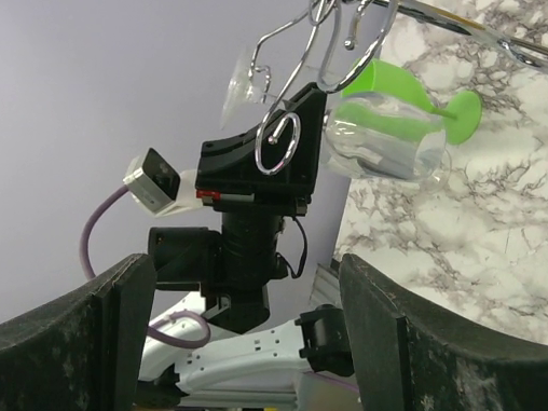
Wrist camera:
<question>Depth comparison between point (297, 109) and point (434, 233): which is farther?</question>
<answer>point (434, 233)</answer>
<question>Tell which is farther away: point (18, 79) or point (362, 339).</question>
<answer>point (18, 79)</answer>
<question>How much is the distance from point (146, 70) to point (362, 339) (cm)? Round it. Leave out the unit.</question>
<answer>74</answer>
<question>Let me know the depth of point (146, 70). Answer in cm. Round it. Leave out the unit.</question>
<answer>75</answer>
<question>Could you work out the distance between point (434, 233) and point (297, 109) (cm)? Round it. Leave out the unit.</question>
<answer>37</answer>
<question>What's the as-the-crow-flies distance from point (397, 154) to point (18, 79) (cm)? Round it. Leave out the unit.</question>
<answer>65</answer>
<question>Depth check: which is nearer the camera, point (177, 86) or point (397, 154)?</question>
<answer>point (397, 154)</answer>
